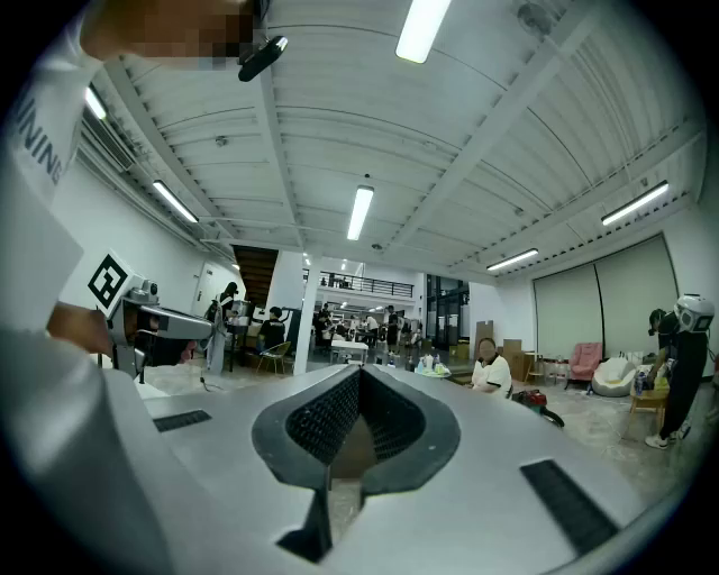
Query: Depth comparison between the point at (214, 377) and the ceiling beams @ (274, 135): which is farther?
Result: The point at (214, 377)
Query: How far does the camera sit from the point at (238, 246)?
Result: 3.93 m
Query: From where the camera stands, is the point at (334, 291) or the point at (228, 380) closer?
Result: The point at (228, 380)
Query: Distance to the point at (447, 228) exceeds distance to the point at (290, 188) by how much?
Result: 0.58 m
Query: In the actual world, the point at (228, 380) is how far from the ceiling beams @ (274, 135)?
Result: 3.34 m
